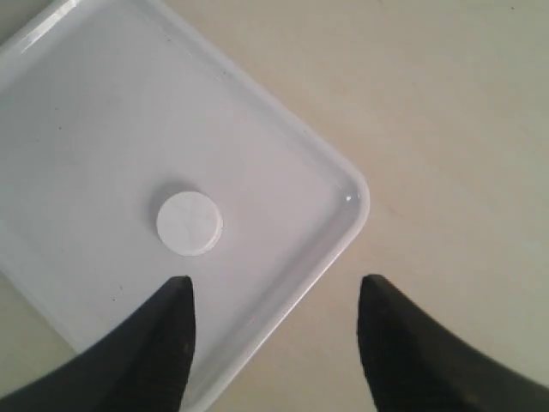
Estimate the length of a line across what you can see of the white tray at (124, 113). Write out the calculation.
Physical size: about 20.2 cm
Edge pixels: (36, 307), (240, 70)
Size in the image = sqrt((240 - 36)^2 + (307 - 70)^2) = 313 px
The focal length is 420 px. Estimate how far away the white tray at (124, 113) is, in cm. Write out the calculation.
Depth = focal length * physical size / size in the image = 420 * 20.2 / 313 = 27.1 cm
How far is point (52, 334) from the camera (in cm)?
25.8
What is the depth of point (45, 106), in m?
0.29
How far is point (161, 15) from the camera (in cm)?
31.1
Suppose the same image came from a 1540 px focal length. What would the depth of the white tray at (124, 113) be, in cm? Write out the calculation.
Depth = focal length * physical size / size in the image = 1540 * 20.2 / 313 = 99.4 cm
